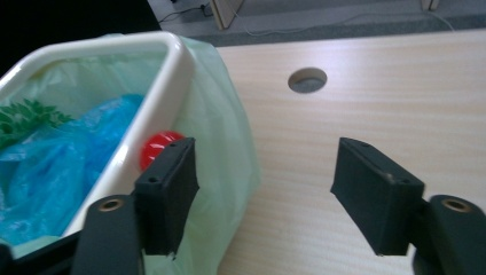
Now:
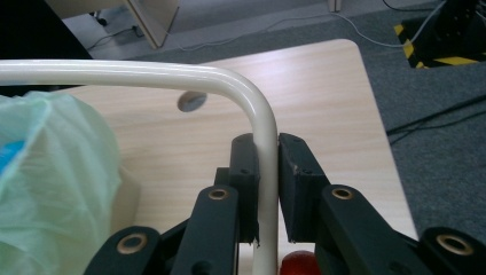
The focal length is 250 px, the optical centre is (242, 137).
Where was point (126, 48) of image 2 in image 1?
[192, 26]
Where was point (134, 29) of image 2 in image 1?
[202, 8]
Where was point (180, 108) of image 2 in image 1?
[291, 88]
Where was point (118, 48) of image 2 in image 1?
[185, 25]
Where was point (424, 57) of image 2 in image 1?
out of view
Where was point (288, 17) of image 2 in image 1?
[369, 12]
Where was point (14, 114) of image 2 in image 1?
[140, 62]
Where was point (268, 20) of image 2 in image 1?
[346, 12]
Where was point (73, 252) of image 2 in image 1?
[208, 251]
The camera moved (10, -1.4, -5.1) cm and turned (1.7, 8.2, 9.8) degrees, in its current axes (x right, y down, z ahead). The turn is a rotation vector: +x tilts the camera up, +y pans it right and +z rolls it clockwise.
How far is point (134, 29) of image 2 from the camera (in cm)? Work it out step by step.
Match in image 1: (202, 8)
Lens distortion: small
With the camera's turn undone = (202, 8) rotated by (-1.7, -8.2, -9.8) degrees = (144, 24)
Shift in x = 144 - 134 = 10 px
Pixels from centre = 144 - 242 = -98 px
Depth = (focal length * move right - pixels from centre * move ahead) / shift = (250 * 10 - (-98) * (-5.1)) / 10 = (2500 - 499.8) / 10 = 2000.2 / 10 = 200.0 cm
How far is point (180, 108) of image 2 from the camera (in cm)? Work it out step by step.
Match in image 1: (291, 88)
Lens distortion: small
With the camera's turn undone = (291, 88) rotated by (-1.7, -8.2, -9.8) degrees = (246, 92)
Shift in x = 246 - 180 = 66 px
Pixels from centre = 246 - 242 = 4 px
Depth = (focal length * move right - pixels from centre * move ahead) / shift = (250 * 10 - 4 * (-5.1)) / 66 = (2500 - (-20.4)) / 66 = 2520.4 / 66 = 38.2 cm
